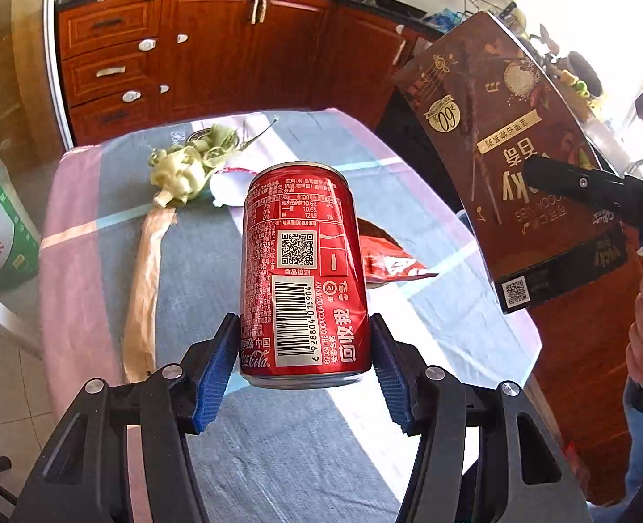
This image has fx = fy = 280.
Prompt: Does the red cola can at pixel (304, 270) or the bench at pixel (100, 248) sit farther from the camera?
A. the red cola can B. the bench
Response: B

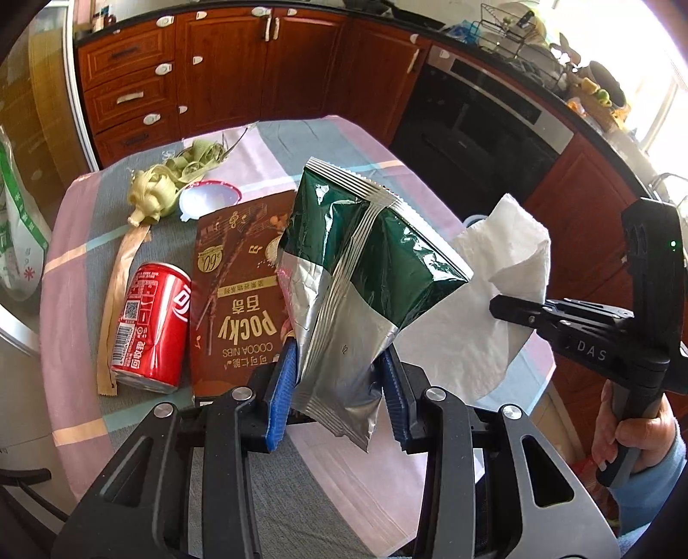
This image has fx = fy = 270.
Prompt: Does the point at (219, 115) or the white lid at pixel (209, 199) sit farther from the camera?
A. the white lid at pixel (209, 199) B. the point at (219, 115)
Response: B

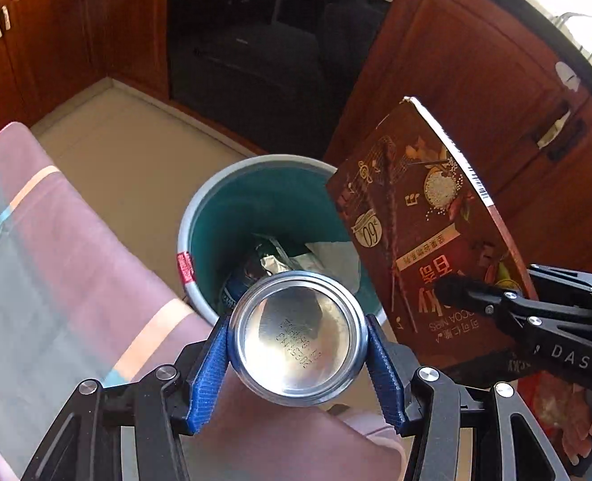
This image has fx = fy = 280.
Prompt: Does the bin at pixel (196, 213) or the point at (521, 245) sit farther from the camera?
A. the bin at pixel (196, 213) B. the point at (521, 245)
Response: B

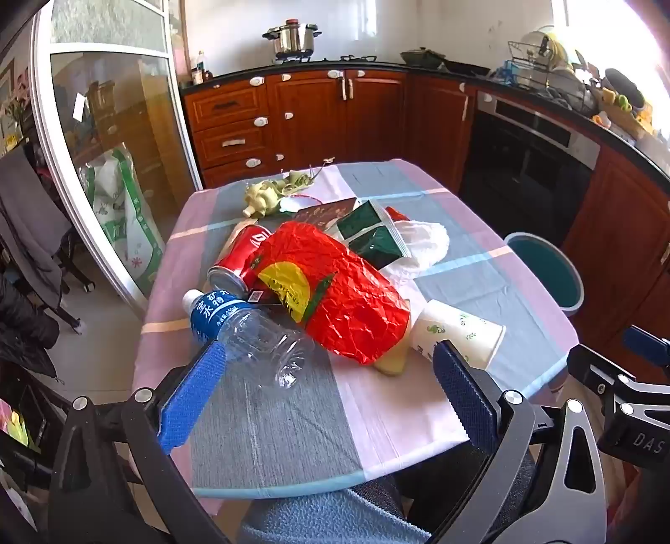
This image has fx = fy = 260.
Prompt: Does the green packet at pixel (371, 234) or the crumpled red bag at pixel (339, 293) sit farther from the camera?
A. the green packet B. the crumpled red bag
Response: A

